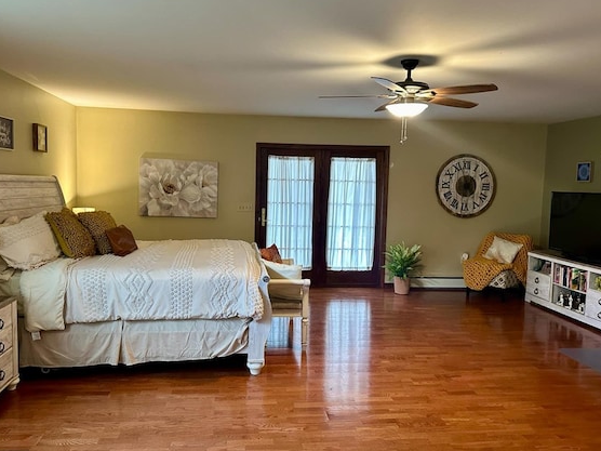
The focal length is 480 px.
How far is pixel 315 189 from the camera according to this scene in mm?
6728

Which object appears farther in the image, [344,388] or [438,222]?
[438,222]

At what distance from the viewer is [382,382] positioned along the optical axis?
3.62 m

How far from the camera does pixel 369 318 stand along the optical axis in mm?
5318

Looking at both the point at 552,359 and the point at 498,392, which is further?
the point at 552,359

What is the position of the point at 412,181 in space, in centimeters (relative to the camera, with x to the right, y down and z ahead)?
(158, -63, 679)

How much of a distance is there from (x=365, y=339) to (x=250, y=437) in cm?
205

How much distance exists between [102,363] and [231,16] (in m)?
2.63

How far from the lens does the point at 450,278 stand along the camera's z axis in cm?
694

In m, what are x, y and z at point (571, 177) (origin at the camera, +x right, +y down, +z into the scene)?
(3.54, -0.62, 6.34)

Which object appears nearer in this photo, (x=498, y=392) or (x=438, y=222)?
(x=498, y=392)

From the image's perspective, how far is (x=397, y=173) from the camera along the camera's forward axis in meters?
6.77

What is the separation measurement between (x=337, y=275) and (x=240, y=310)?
342 centimetres

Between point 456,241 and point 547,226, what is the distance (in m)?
1.28

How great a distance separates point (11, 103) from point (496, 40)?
4021 mm

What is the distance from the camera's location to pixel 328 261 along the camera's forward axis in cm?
684

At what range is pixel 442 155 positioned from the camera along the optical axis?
22.3ft

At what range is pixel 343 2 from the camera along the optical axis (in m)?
2.42

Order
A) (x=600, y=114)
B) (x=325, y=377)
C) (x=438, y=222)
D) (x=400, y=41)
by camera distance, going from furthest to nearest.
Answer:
1. (x=438, y=222)
2. (x=600, y=114)
3. (x=325, y=377)
4. (x=400, y=41)

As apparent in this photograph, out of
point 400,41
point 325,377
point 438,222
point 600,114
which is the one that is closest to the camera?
point 400,41

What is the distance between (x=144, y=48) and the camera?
3.30m

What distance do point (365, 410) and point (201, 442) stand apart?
3.60 ft

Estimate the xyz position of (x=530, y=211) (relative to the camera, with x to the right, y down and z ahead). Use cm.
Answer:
(331, -20, 697)
